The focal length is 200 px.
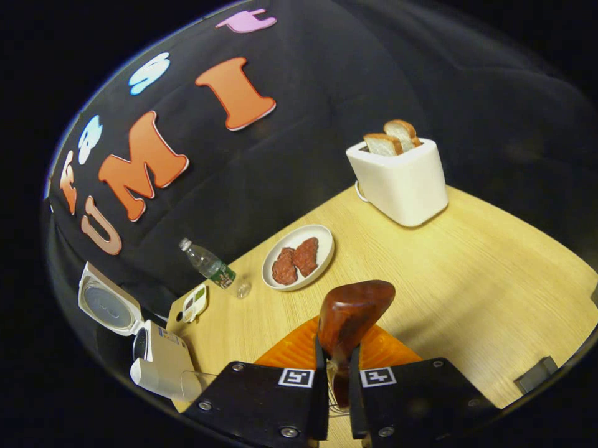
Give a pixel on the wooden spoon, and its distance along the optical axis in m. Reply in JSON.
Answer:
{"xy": [349, 320], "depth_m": 0.077}

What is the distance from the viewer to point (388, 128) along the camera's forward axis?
313 millimetres

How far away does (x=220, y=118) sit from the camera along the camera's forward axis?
492 millimetres

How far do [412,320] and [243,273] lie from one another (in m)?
0.504

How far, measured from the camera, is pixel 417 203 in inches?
11.52

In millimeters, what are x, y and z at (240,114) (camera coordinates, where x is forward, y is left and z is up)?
(500, 193, 371)

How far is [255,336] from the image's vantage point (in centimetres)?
34.9

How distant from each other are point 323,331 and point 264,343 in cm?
31.9

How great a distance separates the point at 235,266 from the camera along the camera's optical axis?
0.664 meters

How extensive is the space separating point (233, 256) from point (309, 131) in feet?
1.851

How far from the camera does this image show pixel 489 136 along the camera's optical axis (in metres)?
0.343

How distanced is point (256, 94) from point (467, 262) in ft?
2.288

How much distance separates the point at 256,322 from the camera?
1.256 ft

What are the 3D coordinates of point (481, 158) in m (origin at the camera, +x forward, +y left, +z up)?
(0.427, -0.608, 0.271)

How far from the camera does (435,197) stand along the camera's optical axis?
290 millimetres

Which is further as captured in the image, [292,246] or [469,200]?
[292,246]

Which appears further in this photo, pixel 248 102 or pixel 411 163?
pixel 248 102

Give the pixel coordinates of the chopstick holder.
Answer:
[333,398]

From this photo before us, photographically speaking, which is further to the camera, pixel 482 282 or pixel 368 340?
pixel 482 282

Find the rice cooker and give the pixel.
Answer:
(162, 367)
